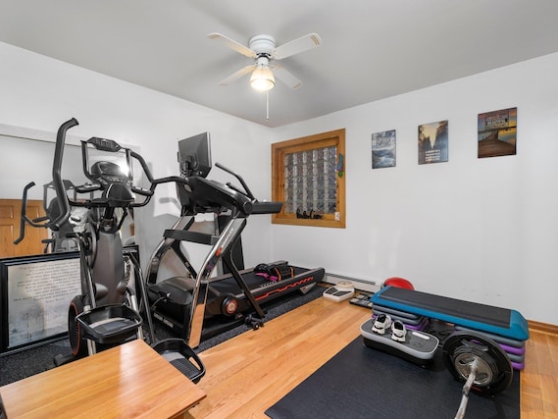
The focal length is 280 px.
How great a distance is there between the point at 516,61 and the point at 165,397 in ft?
11.6

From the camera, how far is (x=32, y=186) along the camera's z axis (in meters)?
2.27

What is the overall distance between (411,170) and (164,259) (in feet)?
9.59

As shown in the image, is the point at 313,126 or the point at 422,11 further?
the point at 313,126

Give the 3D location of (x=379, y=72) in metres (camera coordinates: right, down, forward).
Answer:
(0.95, -1.30, 2.71)

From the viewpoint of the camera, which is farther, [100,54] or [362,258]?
[362,258]

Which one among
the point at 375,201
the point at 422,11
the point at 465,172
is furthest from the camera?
the point at 375,201

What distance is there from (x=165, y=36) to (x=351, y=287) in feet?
10.1

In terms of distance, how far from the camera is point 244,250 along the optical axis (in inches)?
163

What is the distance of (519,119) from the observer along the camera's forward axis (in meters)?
2.59

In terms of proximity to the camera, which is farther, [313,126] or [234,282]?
[313,126]

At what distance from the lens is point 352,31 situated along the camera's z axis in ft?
6.77

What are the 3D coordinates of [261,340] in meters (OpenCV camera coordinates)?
(-0.14, 1.07, 2.33)

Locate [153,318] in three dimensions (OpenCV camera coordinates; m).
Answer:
(-1.16, 1.01, 2.62)

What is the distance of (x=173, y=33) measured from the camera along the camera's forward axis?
2.09 metres

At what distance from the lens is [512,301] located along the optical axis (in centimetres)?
264

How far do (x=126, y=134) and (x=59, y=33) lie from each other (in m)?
0.96

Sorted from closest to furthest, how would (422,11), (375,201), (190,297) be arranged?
(422,11), (190,297), (375,201)

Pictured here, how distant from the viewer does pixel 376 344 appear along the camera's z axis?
2090mm

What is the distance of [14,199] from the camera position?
2.19 m

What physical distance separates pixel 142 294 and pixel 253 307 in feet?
3.37

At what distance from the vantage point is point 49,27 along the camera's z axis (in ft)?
6.59

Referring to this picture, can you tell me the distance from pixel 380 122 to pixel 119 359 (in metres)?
3.43
